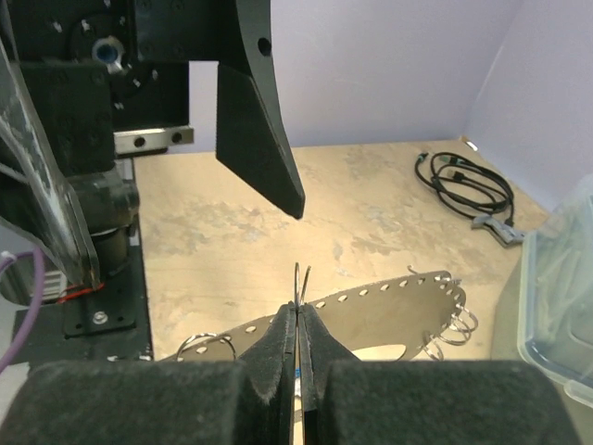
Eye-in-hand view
| point 535,94 ↔ point 299,196 distance (cm) | 79.2 |
| depth of point 299,196 (cm) | 17.2 |
| point 246,421 compared to point 131,349, nearer | point 246,421 |
| true distance point 6,108 to point 131,349 (cm) | 34.7 |
| point 535,94 range from camera (cm) | 77.0 |
